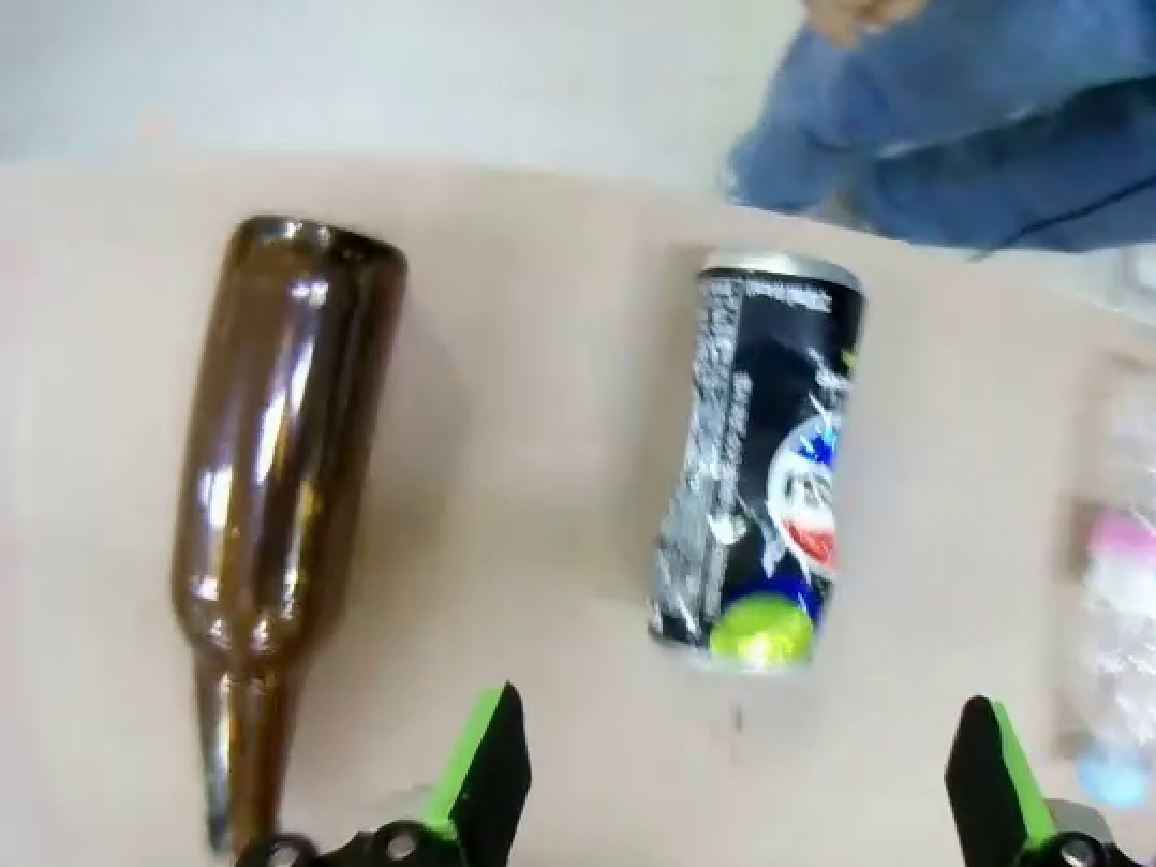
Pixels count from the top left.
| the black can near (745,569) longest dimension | 0.116 m |
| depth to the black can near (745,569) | 0.215 m |
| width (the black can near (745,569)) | 0.041 m |
